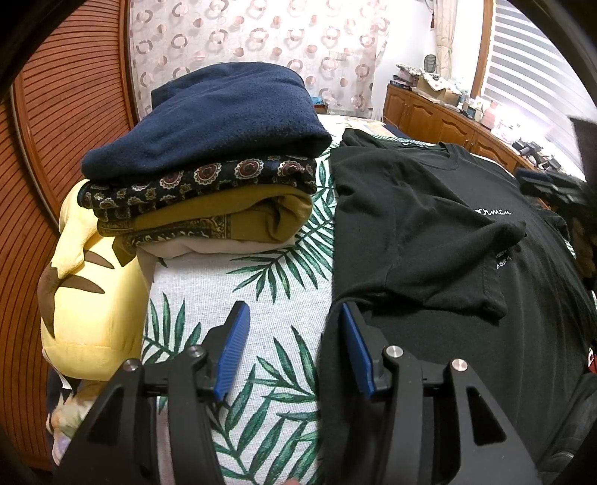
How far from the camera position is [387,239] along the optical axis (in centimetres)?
16.1

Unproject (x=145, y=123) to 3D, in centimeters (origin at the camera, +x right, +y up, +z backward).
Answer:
(-10.8, 9.0, -12.0)

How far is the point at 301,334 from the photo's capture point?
0.121 meters

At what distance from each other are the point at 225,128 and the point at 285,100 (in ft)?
0.145

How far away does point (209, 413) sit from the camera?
0.087m

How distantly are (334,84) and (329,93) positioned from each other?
0.103 m

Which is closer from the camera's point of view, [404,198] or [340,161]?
[404,198]

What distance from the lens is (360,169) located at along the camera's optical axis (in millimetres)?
216

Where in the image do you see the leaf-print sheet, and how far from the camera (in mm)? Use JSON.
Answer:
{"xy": [269, 283], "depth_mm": 141}

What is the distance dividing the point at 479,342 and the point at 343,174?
188 mm

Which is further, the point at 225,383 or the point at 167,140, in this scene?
the point at 167,140

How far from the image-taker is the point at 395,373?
65 millimetres

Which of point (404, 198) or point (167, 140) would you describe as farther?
point (404, 198)

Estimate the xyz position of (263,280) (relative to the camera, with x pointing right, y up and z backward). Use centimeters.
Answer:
(-2.1, -2.0, -14.2)

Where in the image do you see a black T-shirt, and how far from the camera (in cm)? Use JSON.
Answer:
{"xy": [410, 208], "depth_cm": 18.4}

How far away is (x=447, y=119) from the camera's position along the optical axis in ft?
4.010

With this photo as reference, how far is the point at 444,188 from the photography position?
0.206 m

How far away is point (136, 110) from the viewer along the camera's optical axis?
79.3 centimetres

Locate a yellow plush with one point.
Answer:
[86, 283]

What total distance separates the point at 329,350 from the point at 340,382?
1.8 cm
